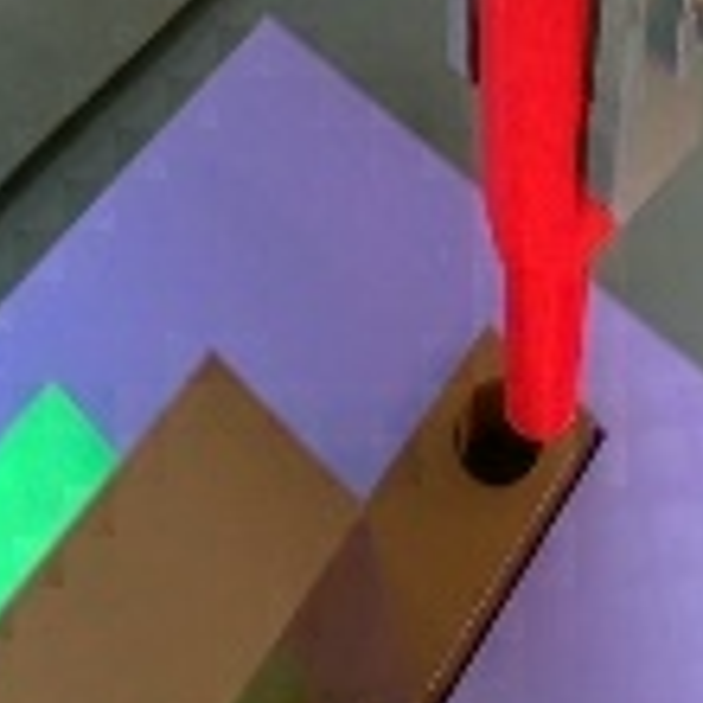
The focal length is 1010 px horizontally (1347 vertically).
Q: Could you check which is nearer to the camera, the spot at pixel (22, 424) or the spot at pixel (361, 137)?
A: The spot at pixel (22, 424), by the look of it.
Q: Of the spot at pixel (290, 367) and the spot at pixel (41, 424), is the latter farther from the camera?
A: No.
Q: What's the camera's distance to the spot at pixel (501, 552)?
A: 0.202 meters.
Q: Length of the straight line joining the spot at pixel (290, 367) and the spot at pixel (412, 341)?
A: Looks like 0.028 meters.
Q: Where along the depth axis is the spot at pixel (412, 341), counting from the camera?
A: That's 0.236 meters.
